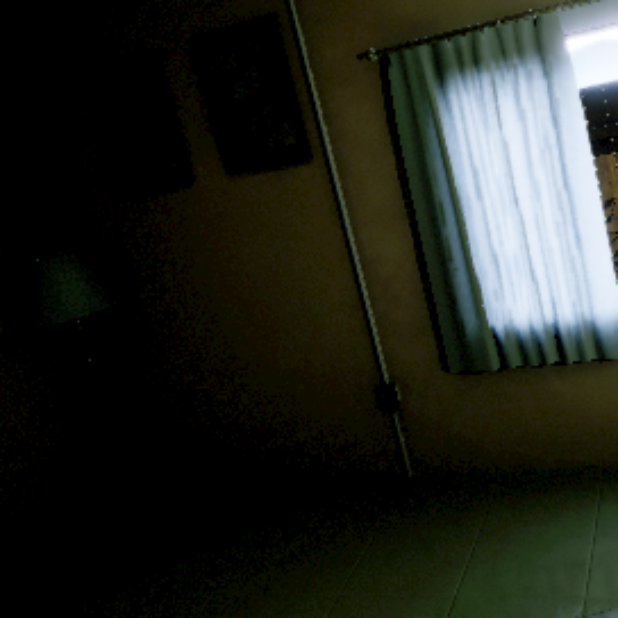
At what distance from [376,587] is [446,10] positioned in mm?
2439

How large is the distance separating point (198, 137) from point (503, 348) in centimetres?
185

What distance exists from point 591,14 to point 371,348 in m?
1.90

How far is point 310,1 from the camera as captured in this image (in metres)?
3.26

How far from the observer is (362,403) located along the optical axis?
3.86m

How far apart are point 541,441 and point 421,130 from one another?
5.27 ft

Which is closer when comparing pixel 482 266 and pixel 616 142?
pixel 482 266

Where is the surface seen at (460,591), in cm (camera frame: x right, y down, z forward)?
(61, 108, 289)

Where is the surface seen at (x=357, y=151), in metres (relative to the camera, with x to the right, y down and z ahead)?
(0.25, -0.76, 3.40)

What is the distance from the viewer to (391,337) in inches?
144

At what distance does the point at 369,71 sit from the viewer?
3241 millimetres

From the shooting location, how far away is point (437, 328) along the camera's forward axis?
3.52 meters

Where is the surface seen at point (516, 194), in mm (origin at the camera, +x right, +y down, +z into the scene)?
(926, -510, 3075)

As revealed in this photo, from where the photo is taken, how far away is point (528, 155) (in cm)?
297

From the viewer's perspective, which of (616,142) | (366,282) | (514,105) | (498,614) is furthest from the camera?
(616,142)

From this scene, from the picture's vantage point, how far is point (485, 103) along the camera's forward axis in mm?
2990

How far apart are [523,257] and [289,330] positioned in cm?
134

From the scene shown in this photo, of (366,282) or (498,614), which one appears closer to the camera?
(498,614)

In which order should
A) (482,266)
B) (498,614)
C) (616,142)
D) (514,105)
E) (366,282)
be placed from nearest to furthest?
(498,614) → (514,105) → (482,266) → (366,282) → (616,142)

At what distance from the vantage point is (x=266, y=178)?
3670mm

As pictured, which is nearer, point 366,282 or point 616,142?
point 366,282

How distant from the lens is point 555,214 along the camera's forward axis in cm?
301

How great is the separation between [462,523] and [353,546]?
0.50 m
